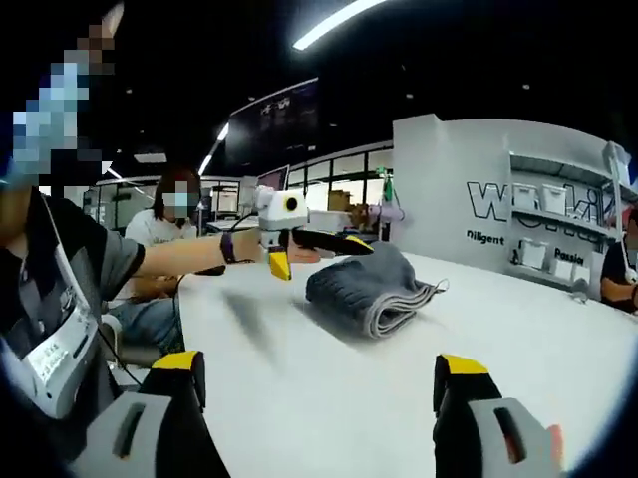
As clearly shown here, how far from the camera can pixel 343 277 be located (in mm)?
343

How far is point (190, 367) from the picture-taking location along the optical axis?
75 millimetres

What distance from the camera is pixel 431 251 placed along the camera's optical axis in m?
2.70

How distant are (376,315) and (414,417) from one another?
15.1 cm

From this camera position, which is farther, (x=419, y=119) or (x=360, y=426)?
(x=419, y=119)

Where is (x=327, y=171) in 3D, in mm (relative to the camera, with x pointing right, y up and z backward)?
(173, 2047, -4787)

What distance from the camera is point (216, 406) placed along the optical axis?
13.7cm

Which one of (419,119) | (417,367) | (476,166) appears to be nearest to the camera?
(417,367)

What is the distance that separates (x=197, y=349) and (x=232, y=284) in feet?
0.88

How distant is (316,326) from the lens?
1.050 feet

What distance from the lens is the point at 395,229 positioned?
118.86 inches

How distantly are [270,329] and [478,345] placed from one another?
0.33 metres

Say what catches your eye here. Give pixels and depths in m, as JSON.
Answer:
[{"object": "towel", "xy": [371, 288], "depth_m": 0.304}, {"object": "white table", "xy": [329, 398], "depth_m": 0.170}]

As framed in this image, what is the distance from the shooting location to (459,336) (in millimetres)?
280

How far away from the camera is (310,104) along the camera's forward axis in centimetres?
67.6

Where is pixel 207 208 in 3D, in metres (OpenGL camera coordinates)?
(-3.350, 1.428, -5.519)

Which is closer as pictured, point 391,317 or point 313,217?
point 391,317

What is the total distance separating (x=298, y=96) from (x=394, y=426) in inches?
39.79
